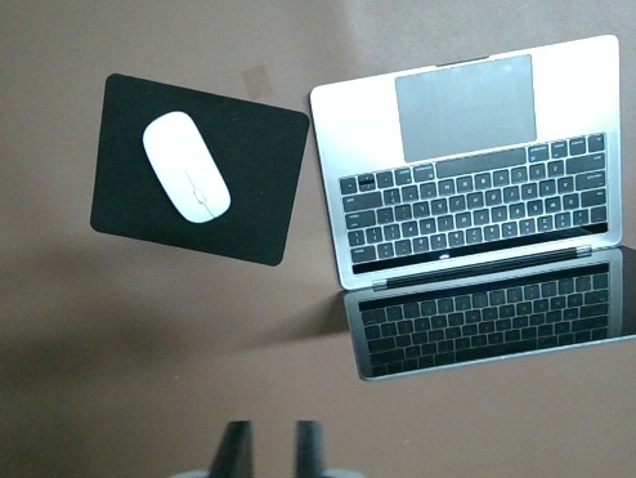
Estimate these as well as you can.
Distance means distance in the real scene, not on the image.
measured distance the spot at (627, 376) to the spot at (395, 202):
34.2 cm
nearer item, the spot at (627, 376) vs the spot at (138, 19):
the spot at (138, 19)
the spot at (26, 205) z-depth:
51.5 cm
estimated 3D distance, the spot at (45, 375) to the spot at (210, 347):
19.5 cm
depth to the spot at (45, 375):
55.4 cm
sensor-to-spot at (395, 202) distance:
51.6 cm
